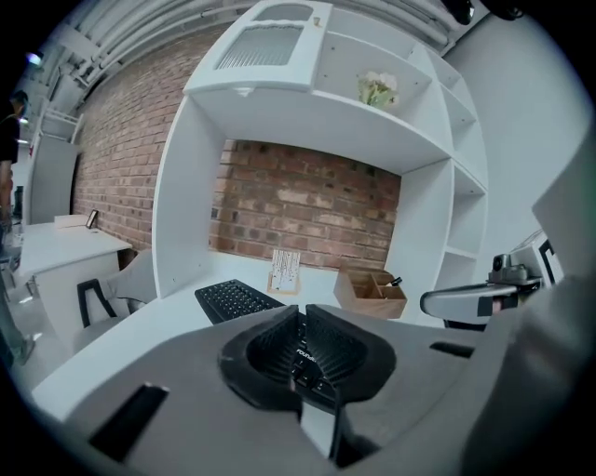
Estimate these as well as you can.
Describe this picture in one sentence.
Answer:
A fisheye view over a gripper shows a white desk with shelves above it, a keyboard and a brown box on top, and a brick wall behind.
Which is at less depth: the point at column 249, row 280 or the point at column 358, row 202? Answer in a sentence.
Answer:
It looks like the point at column 249, row 280 is nearer.
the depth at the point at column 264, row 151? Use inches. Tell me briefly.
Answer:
Looks like 20.1 inches.
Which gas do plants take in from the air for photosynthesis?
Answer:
Carbon dioxide
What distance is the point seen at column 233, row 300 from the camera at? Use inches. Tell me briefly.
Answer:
Close to 12.7 inches.
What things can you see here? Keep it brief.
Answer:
Gripper, desk, shelves, keyboard, brown box, flowers, chair, brick wall
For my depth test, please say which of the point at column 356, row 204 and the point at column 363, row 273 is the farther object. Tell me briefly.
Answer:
The point at column 356, row 204, I'd say.
